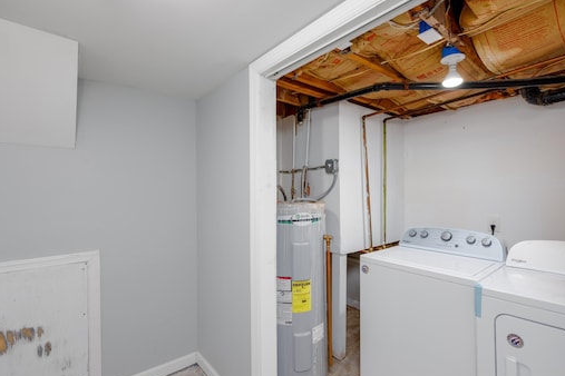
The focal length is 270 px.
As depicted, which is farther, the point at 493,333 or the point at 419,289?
the point at 419,289

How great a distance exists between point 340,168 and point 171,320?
5.91ft

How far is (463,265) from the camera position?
1589mm

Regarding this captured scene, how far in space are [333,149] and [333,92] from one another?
0.46 m

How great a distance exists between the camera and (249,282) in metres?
1.59

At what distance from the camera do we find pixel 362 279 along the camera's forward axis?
1.85 m

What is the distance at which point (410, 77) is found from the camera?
1852 millimetres

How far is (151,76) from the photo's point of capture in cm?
177

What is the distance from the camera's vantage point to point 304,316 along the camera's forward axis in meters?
1.82

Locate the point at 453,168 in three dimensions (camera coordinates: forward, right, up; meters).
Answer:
(2.51, 1.58, 0.18)

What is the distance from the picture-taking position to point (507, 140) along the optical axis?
2.19 metres

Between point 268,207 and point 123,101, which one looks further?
point 123,101

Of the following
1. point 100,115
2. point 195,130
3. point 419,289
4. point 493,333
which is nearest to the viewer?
point 493,333

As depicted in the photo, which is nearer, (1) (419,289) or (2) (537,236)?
(1) (419,289)

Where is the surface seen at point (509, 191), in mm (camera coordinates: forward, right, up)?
(2180, 1829, -34)

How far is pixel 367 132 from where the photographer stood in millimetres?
2496

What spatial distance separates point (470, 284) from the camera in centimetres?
135

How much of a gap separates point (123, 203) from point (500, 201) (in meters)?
2.93

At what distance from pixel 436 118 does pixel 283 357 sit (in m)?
2.49

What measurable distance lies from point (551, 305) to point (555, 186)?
4.35 ft

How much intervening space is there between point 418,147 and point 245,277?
218 cm

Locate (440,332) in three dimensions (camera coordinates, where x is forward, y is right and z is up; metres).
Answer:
(1.47, 0.86, -0.79)

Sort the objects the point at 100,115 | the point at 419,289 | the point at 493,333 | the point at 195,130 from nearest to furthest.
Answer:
the point at 493,333 → the point at 419,289 → the point at 100,115 → the point at 195,130
